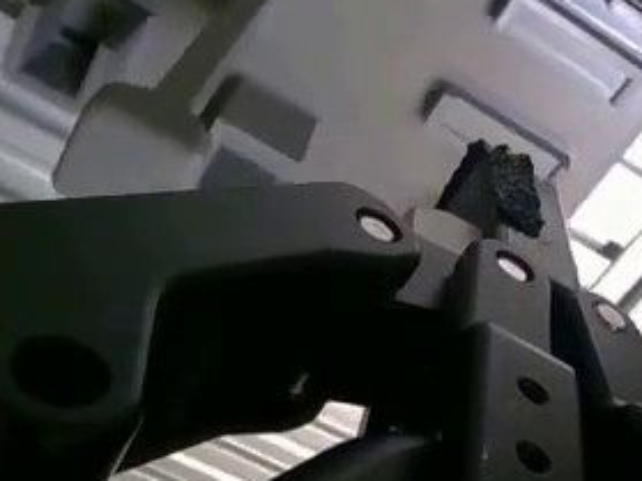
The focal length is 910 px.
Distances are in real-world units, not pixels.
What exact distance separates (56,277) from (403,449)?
0.034 m

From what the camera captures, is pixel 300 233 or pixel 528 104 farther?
pixel 528 104

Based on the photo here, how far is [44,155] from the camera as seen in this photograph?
0.393 meters

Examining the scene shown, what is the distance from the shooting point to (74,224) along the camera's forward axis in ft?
0.290

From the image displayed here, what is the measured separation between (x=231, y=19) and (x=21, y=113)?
14.0 cm

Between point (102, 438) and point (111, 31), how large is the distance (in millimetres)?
287

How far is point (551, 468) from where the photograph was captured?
3.15 inches

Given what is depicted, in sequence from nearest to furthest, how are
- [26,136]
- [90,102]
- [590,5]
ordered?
[90,102] < [590,5] < [26,136]

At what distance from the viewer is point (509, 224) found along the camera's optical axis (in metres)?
0.137

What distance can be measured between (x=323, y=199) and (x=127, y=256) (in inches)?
1.16

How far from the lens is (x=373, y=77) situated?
0.341 m

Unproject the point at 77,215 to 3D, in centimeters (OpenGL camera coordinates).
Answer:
(-2.2, 0.2, -8.9)

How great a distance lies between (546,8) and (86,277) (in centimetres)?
25.9

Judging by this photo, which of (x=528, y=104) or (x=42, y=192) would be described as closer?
(x=528, y=104)

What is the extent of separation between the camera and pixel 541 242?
136 mm

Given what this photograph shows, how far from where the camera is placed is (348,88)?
0.346 metres

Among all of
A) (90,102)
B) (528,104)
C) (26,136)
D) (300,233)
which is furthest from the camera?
(26,136)

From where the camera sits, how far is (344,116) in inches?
13.88

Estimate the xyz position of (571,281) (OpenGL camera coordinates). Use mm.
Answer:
(36, -6, -126)

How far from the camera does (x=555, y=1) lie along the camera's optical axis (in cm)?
31.2

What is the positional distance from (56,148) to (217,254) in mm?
316

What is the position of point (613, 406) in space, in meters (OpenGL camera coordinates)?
(0.033, -0.019, -0.099)

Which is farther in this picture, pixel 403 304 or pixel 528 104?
pixel 528 104
